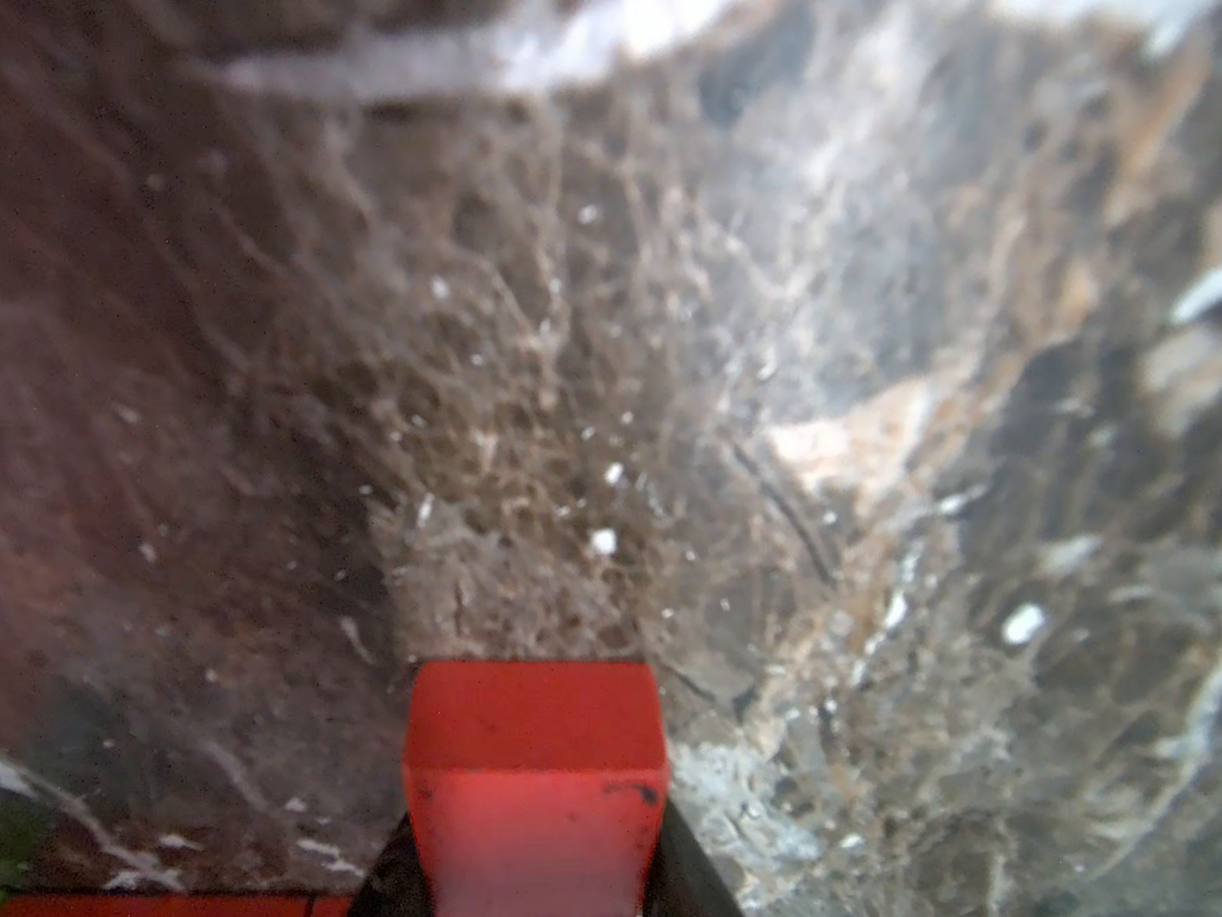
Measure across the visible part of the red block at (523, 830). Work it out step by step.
Physical size: about 3.0 cm
Edges: (414, 830), (658, 830)
Apparent size = 658 - 414 = 244 px
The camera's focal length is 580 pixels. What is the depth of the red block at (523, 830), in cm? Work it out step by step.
Distance = focal length * physical size / apparent size = 580 * 3.0 / 244 = 7.1 cm
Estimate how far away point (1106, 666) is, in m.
0.074
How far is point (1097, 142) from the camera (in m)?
0.043
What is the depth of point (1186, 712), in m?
0.078
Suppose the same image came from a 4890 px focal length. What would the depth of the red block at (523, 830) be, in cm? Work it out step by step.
Distance = focal length * physical size / apparent size = 4890 * 3.0 / 244 = 60.1 cm
